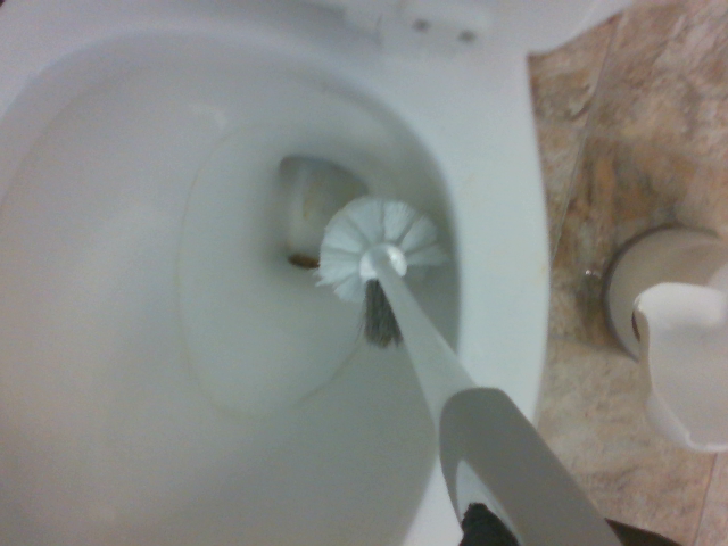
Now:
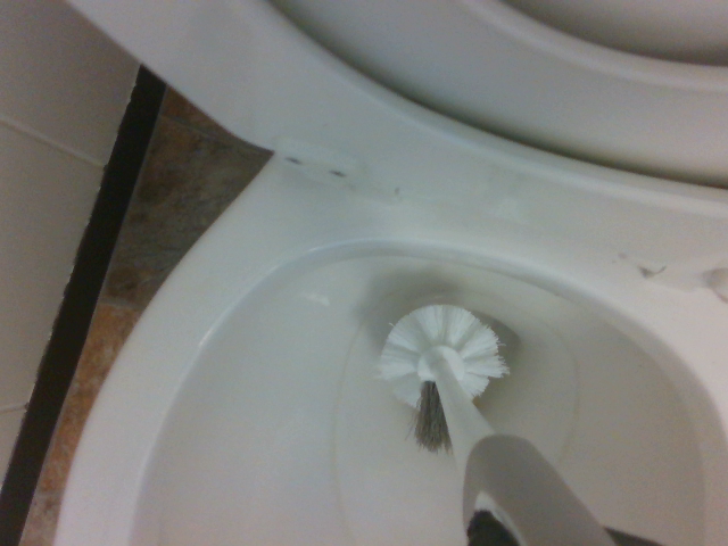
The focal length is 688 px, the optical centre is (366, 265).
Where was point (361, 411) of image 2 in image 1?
[212, 255]
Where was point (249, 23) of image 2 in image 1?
out of view
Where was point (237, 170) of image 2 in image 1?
hidden
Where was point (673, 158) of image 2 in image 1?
out of view
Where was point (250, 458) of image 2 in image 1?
[86, 289]
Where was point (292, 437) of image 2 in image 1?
[136, 274]
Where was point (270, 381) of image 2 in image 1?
[97, 215]
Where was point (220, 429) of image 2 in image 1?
[40, 254]
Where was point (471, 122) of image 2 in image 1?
out of view
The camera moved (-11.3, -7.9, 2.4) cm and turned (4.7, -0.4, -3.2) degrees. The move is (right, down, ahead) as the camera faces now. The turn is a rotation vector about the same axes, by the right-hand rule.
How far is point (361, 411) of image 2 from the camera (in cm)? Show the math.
In image 1: (212, 255)
Lens distortion: small
With the camera's turn undone = (212, 255) rotated by (-4.7, 0.4, 3.2) degrees = (216, 303)
Parallax in x = 216 - 361 = -145 px
Pixels from centre = 216 - 366 = -150 px
Depth = (focal length * move right - pixels from centre * move ahead) / parallax = (688 * (-11.3) - (-150) * 2.4) / (-145) = (-7774.4 - (-360)) / (-145) = -7414.4 / (-145) = 51.1 cm
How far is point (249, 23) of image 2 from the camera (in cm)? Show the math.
In image 1: out of view, so can't triangulate
Estimated depth: about 22.2 cm
